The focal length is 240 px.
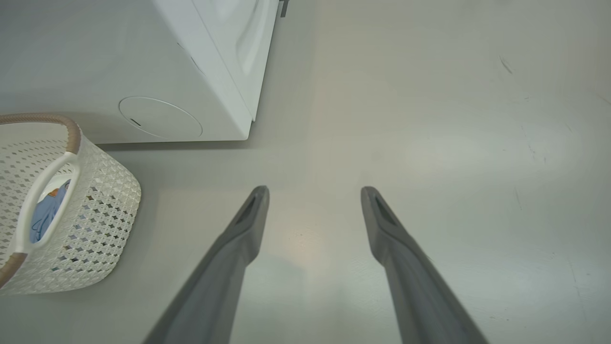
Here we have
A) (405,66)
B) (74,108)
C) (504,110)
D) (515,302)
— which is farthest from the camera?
(405,66)

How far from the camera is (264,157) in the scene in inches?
16.58

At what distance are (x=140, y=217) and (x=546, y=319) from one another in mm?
608

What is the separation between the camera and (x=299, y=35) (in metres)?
0.56

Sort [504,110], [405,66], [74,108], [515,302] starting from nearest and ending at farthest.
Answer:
1. [515,302]
2. [74,108]
3. [504,110]
4. [405,66]

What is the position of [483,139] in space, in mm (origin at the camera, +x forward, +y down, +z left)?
(373, -86, -296)

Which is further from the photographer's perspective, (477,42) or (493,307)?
(477,42)

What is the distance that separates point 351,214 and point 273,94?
304mm

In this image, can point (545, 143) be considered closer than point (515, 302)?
No

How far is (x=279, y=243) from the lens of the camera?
0.35 metres

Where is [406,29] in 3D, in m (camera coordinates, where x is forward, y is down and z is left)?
(0.514, -0.369, -0.233)

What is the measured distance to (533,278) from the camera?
28.5 cm

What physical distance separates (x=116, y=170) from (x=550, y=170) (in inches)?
26.10

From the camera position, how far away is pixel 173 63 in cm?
25.5

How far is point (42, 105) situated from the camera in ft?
1.09

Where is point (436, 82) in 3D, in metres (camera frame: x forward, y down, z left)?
(0.437, -0.209, -0.254)

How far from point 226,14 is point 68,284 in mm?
421

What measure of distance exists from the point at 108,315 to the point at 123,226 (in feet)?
0.44

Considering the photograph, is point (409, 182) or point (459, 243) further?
point (409, 182)

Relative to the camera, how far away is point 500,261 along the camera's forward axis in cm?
29.9

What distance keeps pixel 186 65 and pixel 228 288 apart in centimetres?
27.6

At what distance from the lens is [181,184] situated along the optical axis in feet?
1.38

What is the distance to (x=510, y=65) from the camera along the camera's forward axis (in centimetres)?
42.9
